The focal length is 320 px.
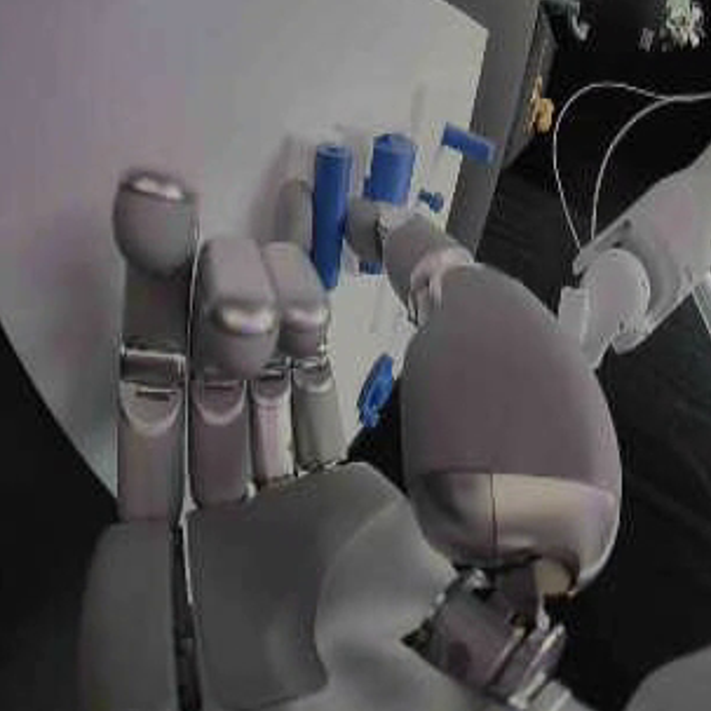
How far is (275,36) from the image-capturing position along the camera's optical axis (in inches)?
3.26

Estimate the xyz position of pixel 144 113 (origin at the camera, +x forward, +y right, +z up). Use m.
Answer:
(0.064, -0.060, 0.052)

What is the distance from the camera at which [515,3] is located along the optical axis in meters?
0.268

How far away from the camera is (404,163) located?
0.438ft

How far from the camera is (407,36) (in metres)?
0.136

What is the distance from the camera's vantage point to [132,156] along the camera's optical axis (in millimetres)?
67

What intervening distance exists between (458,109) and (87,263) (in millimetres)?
287

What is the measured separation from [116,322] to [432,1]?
0.218 m

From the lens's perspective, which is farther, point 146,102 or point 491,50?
point 491,50

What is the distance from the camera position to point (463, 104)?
24.4cm

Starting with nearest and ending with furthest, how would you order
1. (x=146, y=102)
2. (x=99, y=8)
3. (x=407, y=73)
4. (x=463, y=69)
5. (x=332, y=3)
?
(x=99, y=8), (x=146, y=102), (x=332, y=3), (x=407, y=73), (x=463, y=69)

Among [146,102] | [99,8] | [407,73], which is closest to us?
[99,8]

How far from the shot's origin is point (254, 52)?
0.080 m

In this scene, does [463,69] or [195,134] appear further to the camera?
[463,69]

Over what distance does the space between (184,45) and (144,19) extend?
14mm

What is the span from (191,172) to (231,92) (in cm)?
2.5

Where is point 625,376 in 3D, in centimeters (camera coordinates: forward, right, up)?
(115.5, 123.4, -13.3)

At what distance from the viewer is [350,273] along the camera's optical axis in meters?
0.198

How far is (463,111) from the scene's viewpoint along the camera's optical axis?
0.249 m

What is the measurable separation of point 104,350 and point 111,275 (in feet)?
0.073

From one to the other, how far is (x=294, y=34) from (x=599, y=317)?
36.2 centimetres

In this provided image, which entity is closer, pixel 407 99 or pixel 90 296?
pixel 90 296

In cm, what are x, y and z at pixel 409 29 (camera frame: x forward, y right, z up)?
(13.4, 3.2, 14.4)
